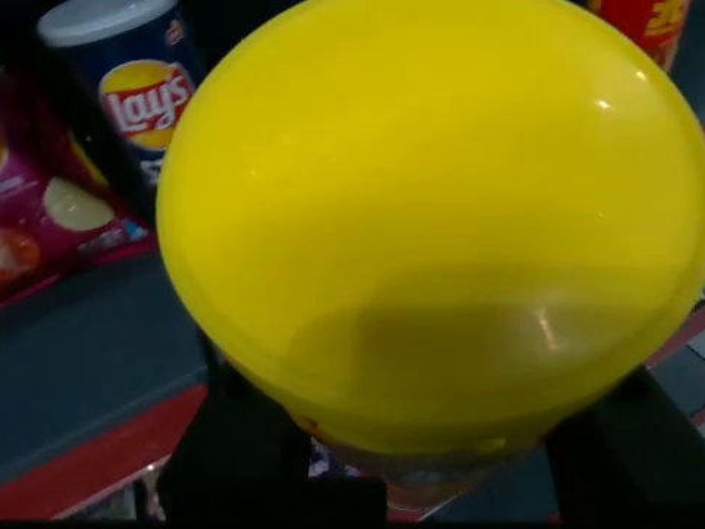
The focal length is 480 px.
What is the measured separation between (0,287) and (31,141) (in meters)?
0.128

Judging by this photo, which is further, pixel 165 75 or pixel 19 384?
pixel 19 384

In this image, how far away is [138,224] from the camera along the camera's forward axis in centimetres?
44.5

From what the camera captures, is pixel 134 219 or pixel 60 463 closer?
pixel 60 463

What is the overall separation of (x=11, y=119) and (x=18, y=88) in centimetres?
3.7

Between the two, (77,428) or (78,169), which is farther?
(78,169)

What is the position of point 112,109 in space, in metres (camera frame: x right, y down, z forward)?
(-0.132, -0.085, 0.273)

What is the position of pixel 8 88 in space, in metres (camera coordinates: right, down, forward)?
(-0.288, -0.147, 0.421)

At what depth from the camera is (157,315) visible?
387 mm

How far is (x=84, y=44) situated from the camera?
246 millimetres

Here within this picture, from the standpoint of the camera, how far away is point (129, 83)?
256 mm

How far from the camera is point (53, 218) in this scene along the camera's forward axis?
419mm

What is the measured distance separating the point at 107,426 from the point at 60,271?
0.601ft

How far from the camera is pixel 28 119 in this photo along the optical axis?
0.430 metres

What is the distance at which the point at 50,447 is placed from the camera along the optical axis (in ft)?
1.047

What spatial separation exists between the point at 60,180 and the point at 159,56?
230 millimetres

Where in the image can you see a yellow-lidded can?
(436,221)

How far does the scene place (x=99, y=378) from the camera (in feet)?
1.163
